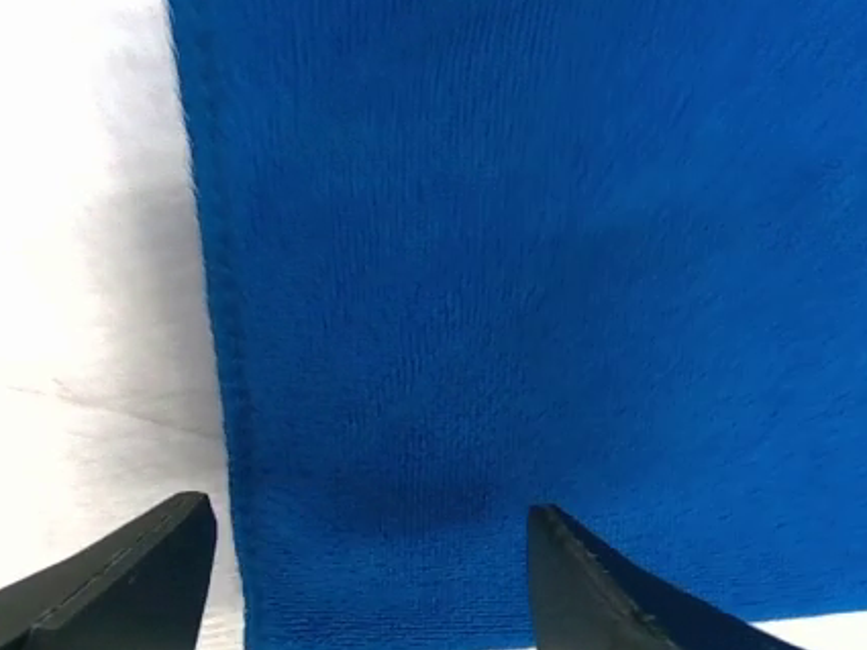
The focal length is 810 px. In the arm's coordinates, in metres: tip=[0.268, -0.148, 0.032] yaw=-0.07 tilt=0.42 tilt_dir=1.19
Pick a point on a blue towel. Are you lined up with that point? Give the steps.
Blue towel: at (645, 229)
Where the gripper would land: (358, 463)
Error right in the image ≈ 0.055 m
Error up in the image ≈ 0.048 m
Image right, in the arm's axes = (cos(yaw), sin(yaw)) = (cos(-0.07), sin(-0.07)) = (0.998, -0.070)
Image up, in the arm's axes = (-sin(yaw), cos(yaw)) = (0.070, 0.998)
Move = error right · image right + error up · image up = 0.055 · (0.998, -0.070) + 0.048 · (0.070, 0.998) = (0.058, 0.044) m
Target = tip + move = (0.268, -0.148) + (0.058, 0.044) = (0.326, -0.104) m
Length of the move = √(0.058² + 0.044²) = 0.073 m
Lined up (within 0.02 m)? 0.073 ≥ 0.02, so no
